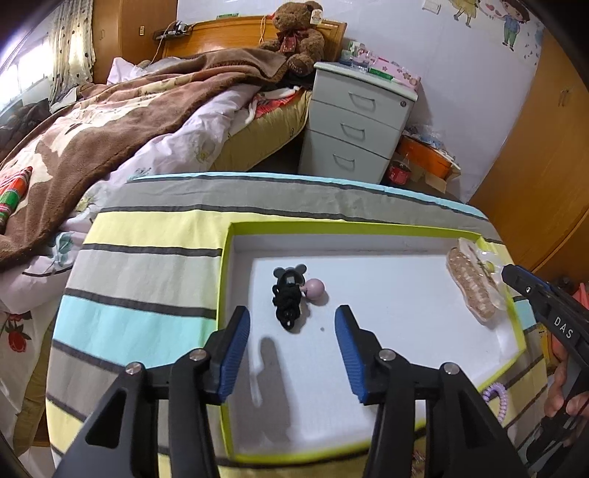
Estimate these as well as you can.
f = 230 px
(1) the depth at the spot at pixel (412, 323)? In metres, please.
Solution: Around 0.160 m.
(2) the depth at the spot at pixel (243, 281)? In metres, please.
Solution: Around 0.162 m.
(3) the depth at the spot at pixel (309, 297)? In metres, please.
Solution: Around 0.156 m.
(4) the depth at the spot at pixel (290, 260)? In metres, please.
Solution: Around 0.179 m.
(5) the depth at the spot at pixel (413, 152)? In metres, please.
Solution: Around 0.906 m.
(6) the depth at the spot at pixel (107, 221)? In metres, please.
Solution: Around 0.179 m.
